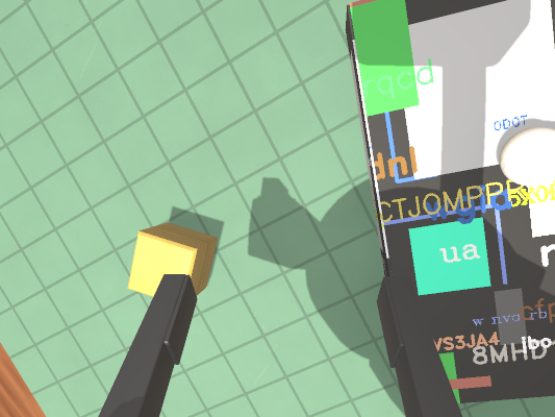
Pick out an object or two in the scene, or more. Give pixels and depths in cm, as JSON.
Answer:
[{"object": "block", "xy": [171, 256], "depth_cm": 16.8}]

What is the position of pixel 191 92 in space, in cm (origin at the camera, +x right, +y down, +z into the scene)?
(-4.8, -6.5, 19.0)

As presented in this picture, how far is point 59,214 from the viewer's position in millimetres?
214

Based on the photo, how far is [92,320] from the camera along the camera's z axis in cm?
21.8

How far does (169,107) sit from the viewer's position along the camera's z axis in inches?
7.62

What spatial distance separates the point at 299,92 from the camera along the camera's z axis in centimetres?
18.0

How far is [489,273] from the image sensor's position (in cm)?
14.7

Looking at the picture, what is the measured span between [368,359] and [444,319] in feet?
0.19

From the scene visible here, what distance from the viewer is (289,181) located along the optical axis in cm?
18.6

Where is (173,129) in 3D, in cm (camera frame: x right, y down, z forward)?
(-5.9, -4.5, 19.5)

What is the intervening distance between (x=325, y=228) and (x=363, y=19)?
0.10 meters

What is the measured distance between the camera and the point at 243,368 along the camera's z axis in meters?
0.20

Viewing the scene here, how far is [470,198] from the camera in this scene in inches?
5.71

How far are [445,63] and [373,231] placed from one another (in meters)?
0.09
